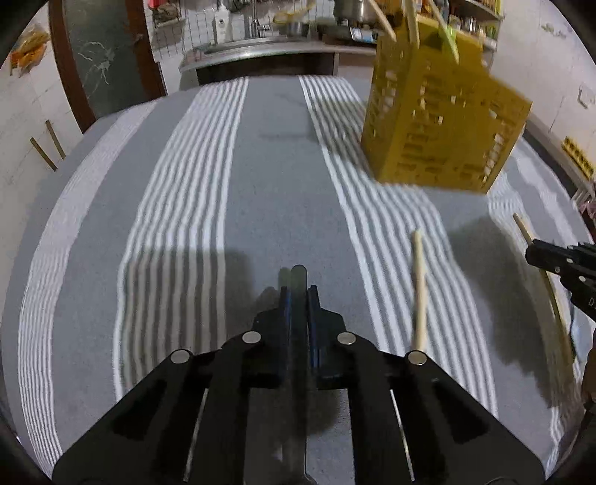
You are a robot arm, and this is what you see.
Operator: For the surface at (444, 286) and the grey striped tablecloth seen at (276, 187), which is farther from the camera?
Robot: the grey striped tablecloth seen at (276, 187)
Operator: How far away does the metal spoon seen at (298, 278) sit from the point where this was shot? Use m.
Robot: 0.139 m
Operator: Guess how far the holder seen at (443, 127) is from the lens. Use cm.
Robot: 14.6 cm
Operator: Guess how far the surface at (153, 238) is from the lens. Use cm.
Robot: 16.1 cm
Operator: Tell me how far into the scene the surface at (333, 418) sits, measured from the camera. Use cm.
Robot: 9.8 cm
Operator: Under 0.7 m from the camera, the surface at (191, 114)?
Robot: yes
